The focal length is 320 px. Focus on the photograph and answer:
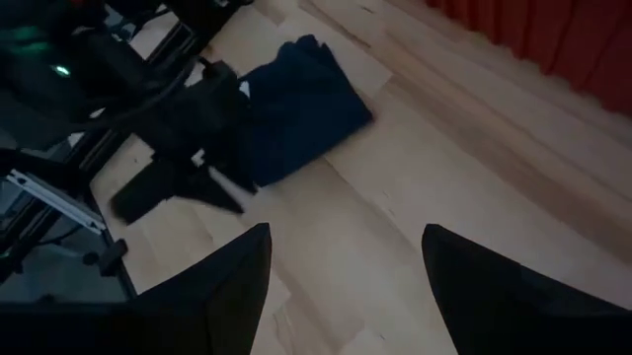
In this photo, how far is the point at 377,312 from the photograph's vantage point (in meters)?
0.336

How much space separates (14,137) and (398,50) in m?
0.386

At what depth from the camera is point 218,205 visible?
334mm

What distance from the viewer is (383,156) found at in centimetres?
37.7

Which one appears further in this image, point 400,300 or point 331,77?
point 331,77

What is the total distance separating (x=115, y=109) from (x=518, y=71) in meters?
0.398

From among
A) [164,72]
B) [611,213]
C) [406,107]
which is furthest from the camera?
[164,72]

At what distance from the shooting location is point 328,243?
1.233 feet

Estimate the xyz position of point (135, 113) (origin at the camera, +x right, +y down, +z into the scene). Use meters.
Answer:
(-0.160, -0.057, 0.279)

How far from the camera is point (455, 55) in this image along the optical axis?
0.372m

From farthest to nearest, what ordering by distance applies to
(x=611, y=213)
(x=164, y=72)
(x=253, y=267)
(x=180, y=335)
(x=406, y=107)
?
1. (x=164, y=72)
2. (x=406, y=107)
3. (x=611, y=213)
4. (x=253, y=267)
5. (x=180, y=335)

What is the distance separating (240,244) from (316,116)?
13.70 inches

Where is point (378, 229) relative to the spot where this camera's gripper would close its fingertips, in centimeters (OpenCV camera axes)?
(5.7, 3.7, 24.8)

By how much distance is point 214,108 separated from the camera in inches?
10.89

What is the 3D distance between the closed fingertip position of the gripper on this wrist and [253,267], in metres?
0.038

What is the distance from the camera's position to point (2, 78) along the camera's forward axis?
8.07 inches

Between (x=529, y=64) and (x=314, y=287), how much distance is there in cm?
33.8

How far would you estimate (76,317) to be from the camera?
0.113 feet

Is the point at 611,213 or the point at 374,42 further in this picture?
the point at 374,42

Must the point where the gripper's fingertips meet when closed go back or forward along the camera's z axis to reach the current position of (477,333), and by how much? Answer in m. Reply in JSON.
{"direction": "back", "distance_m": 0.034}

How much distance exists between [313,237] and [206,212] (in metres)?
0.171

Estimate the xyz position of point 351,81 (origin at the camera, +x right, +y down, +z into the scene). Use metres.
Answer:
(0.044, -0.128, 0.420)

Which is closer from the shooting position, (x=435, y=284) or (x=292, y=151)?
(x=435, y=284)

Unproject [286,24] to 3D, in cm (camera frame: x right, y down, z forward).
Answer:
(-4.7, -23.8, 49.0)

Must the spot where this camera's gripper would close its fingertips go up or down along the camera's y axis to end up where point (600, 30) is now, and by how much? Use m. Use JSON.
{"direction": "up", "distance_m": 0.122}

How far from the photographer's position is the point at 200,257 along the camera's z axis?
44.0cm

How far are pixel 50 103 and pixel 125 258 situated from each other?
0.352 metres
